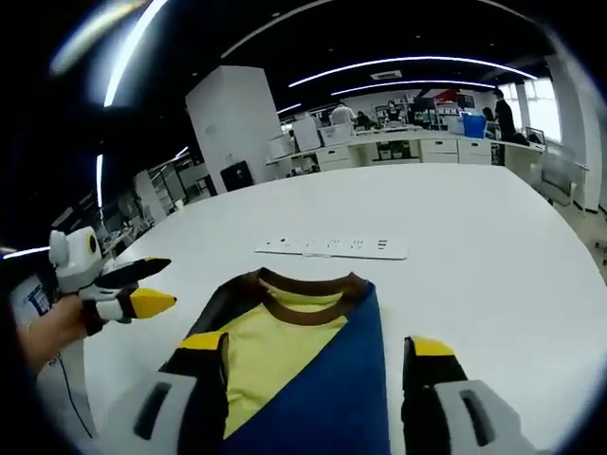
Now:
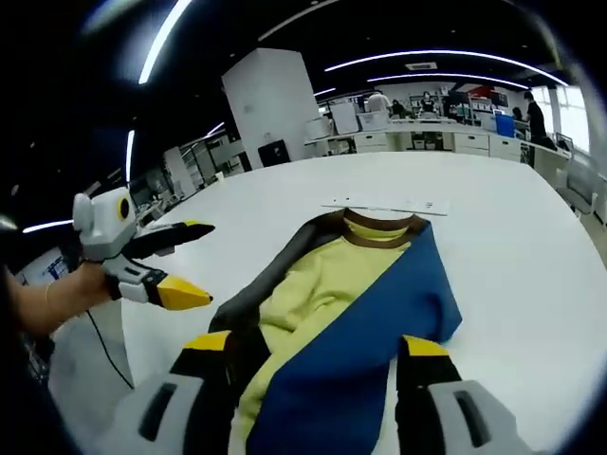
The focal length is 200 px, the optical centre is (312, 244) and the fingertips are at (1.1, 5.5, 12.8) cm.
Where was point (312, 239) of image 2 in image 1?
[226, 309]
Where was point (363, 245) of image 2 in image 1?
[285, 320]
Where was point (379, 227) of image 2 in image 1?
[307, 292]
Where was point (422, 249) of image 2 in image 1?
[363, 325]
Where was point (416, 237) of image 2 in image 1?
[355, 310]
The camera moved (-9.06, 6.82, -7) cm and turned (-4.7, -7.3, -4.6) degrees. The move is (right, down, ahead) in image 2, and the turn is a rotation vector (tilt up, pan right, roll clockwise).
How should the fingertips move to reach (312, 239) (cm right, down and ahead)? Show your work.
In image 1: (226, 309)
Lens distortion: too large to triangulate
Estimated depth ≈ 33.0 cm
Right of the camera = (x - centre x) · depth / focal length = (312 - 312) · 33.0 / 200 = 0.0 cm
Down from the camera = (y - centre y) · depth / focal length = (239 - 244) · 33.0 / 200 = -0.8 cm
Offset = (right, down, depth) - fingertips = (0.0, -0.8, 33.0) - (1.1, 5.5, 12.8) = (-1.1, -6.3, 20.2) cm
Would closing now pinch that exact spot? no
